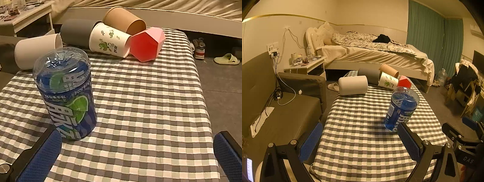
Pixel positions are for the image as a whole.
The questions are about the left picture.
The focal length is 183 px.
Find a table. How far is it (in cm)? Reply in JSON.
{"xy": [138, 175], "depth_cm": 19.4}
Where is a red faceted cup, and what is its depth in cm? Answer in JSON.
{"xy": [147, 43], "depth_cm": 37.5}
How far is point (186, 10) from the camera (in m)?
1.220
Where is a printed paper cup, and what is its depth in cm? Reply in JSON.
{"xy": [110, 40], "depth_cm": 38.1}
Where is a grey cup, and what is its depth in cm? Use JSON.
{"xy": [78, 31], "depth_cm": 41.1}
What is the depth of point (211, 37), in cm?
165.1
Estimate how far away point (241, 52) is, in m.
1.478
